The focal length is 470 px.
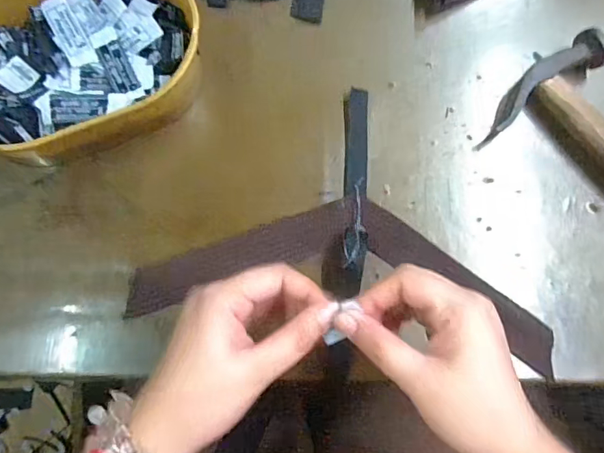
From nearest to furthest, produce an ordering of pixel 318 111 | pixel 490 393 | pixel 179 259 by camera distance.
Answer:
pixel 490 393 < pixel 179 259 < pixel 318 111

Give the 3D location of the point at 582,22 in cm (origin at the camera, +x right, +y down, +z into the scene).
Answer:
(24.6, -18.0, 39.8)

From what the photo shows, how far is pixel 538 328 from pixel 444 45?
243mm

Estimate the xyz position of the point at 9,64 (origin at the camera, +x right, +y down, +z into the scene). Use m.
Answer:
(-0.217, -0.121, 0.345)

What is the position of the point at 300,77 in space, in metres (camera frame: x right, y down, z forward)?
(-0.001, -0.126, 0.389)

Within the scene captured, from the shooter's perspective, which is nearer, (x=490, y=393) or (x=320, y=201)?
(x=490, y=393)

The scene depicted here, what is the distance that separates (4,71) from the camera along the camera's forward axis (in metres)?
0.343

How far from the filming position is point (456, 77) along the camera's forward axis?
389 millimetres

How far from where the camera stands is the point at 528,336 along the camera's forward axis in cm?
34.7

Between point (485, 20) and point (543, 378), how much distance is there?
29.6cm

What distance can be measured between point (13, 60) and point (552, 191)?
425 mm

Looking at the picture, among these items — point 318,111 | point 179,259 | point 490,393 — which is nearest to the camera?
point 490,393

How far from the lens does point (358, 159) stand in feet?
1.212

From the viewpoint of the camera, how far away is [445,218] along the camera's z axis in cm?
36.4

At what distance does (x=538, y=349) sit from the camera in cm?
34.4

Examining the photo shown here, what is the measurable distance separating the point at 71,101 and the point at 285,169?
162mm

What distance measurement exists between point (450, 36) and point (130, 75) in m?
0.266

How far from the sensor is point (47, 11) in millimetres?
344

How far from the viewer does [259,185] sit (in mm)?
366

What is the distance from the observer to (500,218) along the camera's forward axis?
365mm

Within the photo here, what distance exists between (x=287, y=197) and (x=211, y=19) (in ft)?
0.550

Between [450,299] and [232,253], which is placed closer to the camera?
[450,299]

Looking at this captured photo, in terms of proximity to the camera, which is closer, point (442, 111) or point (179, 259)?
point (179, 259)
